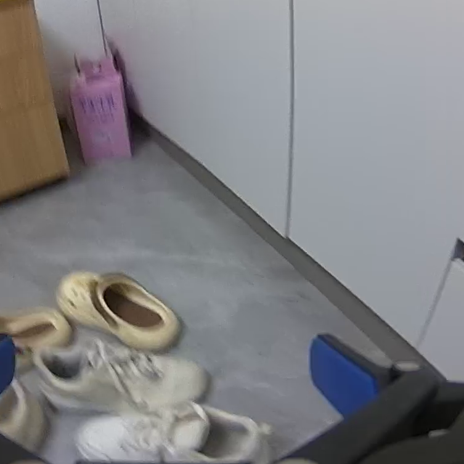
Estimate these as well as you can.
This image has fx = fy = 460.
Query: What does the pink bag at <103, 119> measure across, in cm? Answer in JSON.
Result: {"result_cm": 17.4}
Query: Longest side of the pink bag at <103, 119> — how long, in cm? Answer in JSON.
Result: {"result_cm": 32.6}
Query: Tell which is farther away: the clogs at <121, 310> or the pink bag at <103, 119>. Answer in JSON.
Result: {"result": "pink bag"}
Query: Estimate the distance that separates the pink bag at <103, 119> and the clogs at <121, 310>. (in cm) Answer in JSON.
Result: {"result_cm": 72.9}
